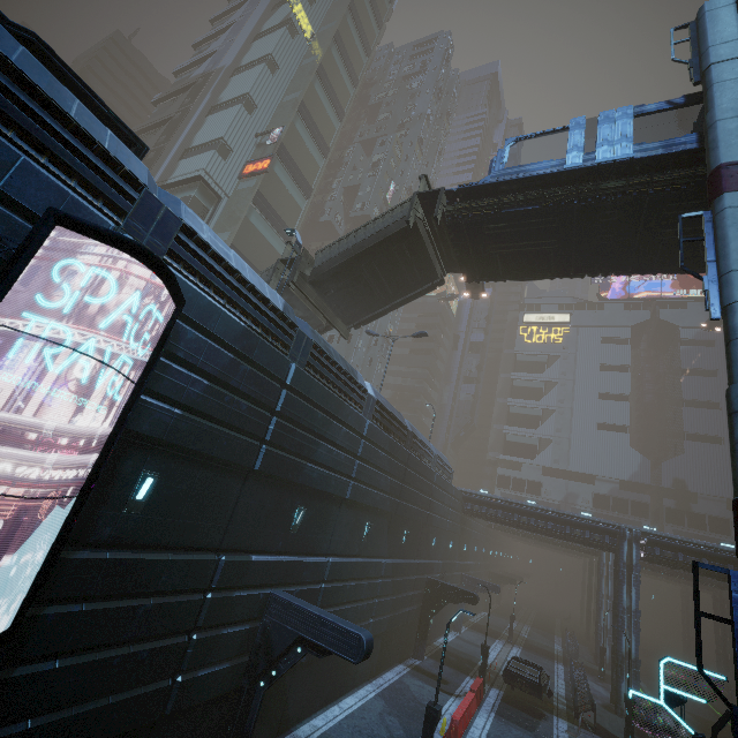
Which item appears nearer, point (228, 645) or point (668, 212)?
point (228, 645)

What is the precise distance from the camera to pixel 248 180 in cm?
3281

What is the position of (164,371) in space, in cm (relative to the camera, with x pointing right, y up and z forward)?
(-463, -7, 835)

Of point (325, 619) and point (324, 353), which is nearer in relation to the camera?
point (325, 619)

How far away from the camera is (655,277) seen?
7512 centimetres

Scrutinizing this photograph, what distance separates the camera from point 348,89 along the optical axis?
43438 millimetres

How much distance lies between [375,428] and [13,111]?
49.2 feet

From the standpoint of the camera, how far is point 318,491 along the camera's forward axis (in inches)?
556

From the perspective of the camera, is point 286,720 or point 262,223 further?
point 262,223

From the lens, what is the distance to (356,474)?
16.5 m

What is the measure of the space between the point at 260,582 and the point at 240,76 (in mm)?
44630

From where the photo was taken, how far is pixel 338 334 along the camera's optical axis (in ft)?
145

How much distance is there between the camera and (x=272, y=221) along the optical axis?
3384 cm

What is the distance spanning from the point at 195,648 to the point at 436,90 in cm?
7452

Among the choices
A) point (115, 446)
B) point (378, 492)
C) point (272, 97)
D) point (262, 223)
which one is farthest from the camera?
point (272, 97)

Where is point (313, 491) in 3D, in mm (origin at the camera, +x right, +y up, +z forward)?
(-2124, -4665, 14016)

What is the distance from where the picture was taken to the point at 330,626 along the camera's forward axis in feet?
35.2

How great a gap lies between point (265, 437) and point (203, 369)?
318 cm

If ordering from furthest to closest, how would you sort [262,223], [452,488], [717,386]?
[717,386]
[262,223]
[452,488]

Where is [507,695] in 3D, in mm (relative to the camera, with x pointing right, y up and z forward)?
(8608, -20252, 22859)

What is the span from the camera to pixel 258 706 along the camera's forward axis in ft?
35.4

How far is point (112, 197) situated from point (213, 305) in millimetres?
2930

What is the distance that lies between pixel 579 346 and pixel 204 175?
241 feet
